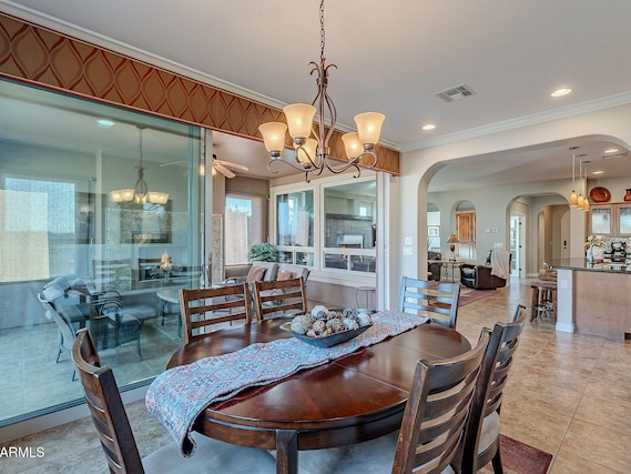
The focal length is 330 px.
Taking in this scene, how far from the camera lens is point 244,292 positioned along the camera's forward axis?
234 centimetres

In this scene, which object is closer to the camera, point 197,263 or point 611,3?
point 611,3

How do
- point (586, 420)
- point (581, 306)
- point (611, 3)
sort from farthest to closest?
point (581, 306) → point (586, 420) → point (611, 3)

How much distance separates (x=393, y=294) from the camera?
488 cm

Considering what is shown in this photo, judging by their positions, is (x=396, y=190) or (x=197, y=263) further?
(x=396, y=190)

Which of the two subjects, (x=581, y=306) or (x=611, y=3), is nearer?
(x=611, y=3)

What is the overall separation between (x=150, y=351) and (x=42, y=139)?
1816 mm

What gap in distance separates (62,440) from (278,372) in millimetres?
1872

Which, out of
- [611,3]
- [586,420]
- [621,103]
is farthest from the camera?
[621,103]

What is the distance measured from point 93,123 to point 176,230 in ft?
3.28

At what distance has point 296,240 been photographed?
7.35 metres

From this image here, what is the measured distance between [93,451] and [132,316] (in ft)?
3.24

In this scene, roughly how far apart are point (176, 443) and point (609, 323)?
539cm

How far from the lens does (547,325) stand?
16.2 ft

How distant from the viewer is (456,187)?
960cm

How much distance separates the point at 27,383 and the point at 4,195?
1.28 m

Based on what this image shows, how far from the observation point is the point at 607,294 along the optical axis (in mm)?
4360

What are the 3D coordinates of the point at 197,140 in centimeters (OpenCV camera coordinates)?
(-105, -86, 300)

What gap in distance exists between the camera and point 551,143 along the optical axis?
3.78 metres

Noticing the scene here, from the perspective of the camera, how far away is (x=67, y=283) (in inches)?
96.9

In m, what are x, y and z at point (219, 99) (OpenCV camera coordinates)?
(-0.86, -1.23, 3.01)

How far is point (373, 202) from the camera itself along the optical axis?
6.28 meters

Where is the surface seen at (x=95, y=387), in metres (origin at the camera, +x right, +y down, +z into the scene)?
(-0.60, 0.41, 0.92)
